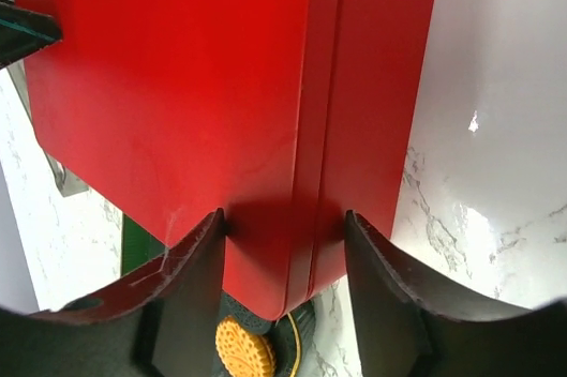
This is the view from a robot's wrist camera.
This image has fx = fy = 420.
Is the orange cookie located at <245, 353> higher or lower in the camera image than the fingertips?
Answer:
Lower.
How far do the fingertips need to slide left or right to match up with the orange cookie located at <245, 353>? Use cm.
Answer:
2.6 cm left.
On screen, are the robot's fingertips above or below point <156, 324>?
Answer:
Above.
